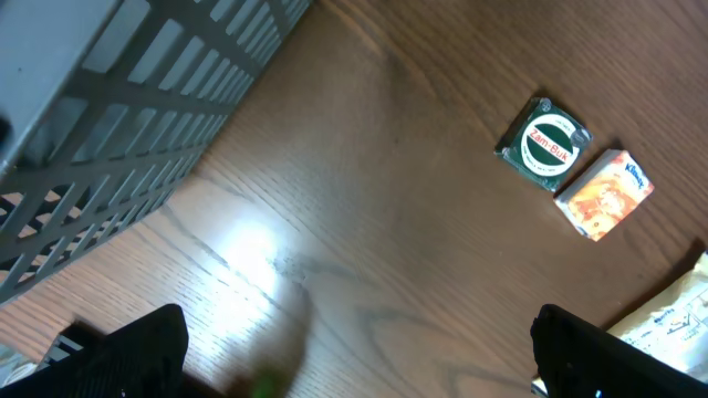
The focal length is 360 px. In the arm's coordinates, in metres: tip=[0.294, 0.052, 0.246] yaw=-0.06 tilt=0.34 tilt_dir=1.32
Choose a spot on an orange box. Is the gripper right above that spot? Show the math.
Orange box: pixel (601, 198)
Going straight down, the gripper lands at: (337, 202)
Gap right in the image ≈ 0.244 m
Gap up in the image ≈ 0.008 m
Image right, in the arm's axes = (cos(yaw), sin(yaw)) = (cos(-0.06), sin(-0.06)) = (0.998, -0.060)
Image up, in the arm's axes = (-sin(yaw), cos(yaw)) = (0.060, 0.998)
Move = gap right × image right + gap up × image up = 0.244 × (0.998, -0.060) + 0.008 × (0.060, 0.998) = (0.244, -0.007) m
Goal = tip + move = (0.294, 0.052) + (0.244, -0.007) = (0.538, 0.045) m
Distance to move = √(0.244² + (-0.007)²) = 0.244 m
Lined up (within 0.02 m)? 0.244 ≥ 0.02, so no
